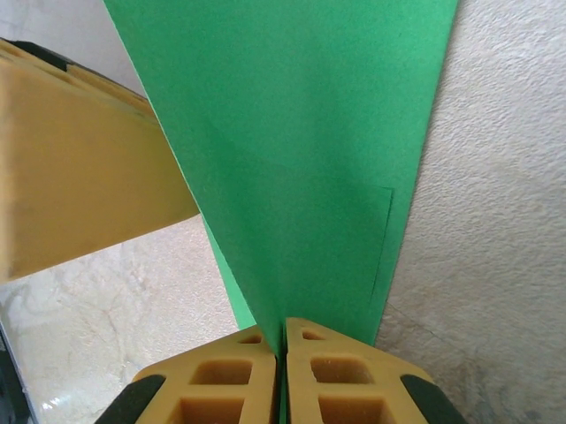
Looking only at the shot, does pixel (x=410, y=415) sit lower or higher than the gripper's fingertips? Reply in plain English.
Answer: Pixel (x=410, y=415) is lower in the shot.
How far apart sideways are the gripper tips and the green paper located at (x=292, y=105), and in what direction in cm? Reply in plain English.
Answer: My estimate is 0.2 centimetres right.
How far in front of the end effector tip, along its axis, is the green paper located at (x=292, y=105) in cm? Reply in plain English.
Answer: 3.7 centimetres along the approach axis.
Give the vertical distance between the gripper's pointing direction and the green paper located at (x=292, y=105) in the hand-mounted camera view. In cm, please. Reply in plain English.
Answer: I'd say 5.4 centimetres up.
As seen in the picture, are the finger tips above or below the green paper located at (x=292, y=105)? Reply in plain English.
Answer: The finger tips appear below the green paper located at (x=292, y=105) in the picture.
